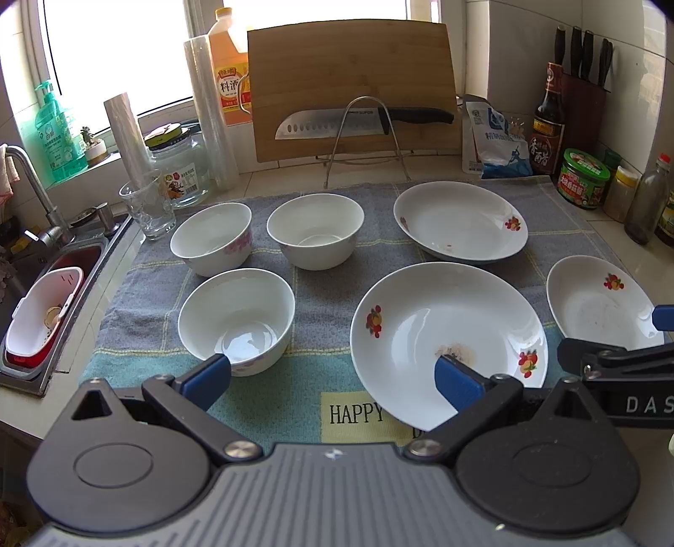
* **can see the knife:** Yes.
* **sink position in the image:** <92, 254>
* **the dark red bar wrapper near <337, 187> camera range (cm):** Can't see any dark red bar wrapper.
* **measured depth of the grey-green towel near <319, 277> (cm):** 36.7
* **jar (x, y):** <179, 164>
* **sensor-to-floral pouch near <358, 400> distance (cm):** No floral pouch in this image.
